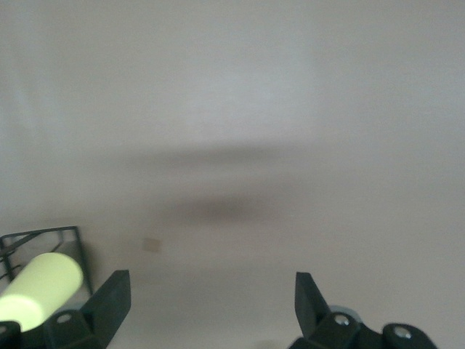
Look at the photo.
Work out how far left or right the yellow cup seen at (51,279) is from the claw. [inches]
For the yellow cup seen at (51,279): 8.9 in left.
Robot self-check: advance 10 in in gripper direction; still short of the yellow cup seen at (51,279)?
Nope
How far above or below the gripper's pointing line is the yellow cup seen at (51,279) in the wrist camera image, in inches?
Estimate: 3.8 in down.
